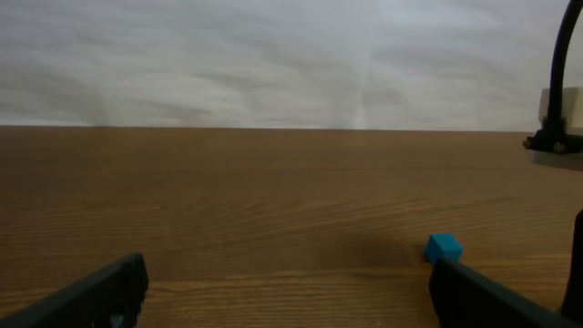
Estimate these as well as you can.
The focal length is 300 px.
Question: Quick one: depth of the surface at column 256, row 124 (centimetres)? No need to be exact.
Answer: roughly 64 cm

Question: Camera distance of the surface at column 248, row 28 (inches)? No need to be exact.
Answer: roughly 21 in

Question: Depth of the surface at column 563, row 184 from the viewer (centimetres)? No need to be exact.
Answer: roughly 51 cm

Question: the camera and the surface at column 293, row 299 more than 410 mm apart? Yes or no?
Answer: no

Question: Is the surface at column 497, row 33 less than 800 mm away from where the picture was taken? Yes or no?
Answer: yes

